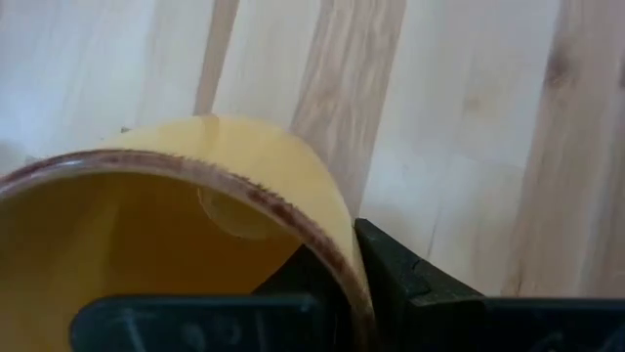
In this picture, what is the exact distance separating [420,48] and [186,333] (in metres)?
0.197

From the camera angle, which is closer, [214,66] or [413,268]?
[413,268]

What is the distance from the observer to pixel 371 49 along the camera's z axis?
18.9 centimetres

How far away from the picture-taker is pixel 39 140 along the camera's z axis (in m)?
0.181

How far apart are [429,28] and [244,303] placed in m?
0.202

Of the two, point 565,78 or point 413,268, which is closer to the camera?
point 413,268

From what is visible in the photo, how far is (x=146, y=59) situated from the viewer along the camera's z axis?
0.606ft

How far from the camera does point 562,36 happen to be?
0.191 metres

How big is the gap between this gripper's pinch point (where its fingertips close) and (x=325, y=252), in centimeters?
4.4

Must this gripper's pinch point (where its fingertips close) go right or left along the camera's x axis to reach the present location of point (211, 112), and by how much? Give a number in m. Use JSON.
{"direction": "left", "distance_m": 0.072}

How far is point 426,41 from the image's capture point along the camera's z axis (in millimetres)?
189

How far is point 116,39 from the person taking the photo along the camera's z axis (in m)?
0.185

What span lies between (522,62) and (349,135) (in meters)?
0.115

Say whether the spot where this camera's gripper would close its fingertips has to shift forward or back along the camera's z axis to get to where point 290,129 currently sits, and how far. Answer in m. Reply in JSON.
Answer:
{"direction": "forward", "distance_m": 0.075}

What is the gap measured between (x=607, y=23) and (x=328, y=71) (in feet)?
0.572

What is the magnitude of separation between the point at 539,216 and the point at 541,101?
69mm

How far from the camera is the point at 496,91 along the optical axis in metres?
0.187

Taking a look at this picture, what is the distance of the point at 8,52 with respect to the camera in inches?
7.16

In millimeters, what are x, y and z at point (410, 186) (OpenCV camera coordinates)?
(55, 5, 183)

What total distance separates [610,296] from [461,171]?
0.112 meters

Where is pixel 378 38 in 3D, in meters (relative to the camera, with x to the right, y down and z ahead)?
(0.037, -0.083, 0.189)

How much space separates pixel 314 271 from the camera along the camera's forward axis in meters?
0.068

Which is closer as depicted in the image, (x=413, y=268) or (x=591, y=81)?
(x=413, y=268)

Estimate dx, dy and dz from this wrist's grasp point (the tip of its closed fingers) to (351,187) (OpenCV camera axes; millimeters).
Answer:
(9, -13, 73)

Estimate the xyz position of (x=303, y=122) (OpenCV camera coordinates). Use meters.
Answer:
(-0.008, -0.032, 0.185)
